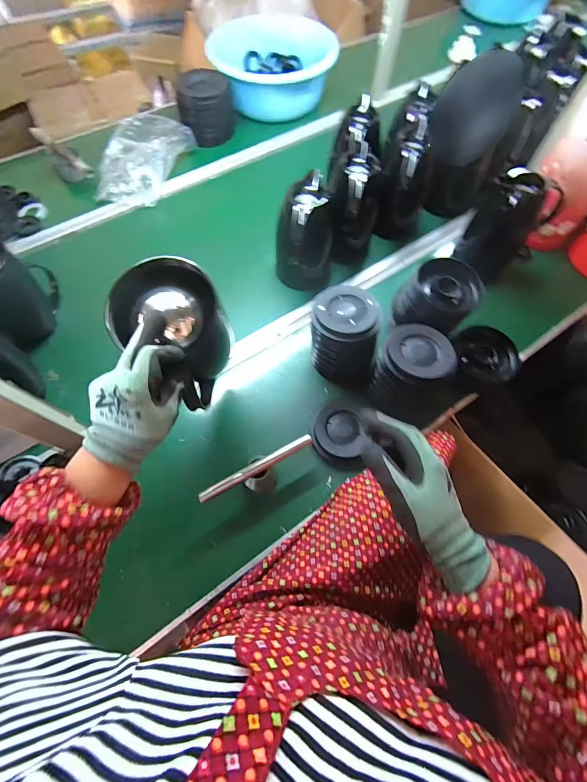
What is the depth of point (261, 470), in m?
0.540
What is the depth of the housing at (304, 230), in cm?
69.0
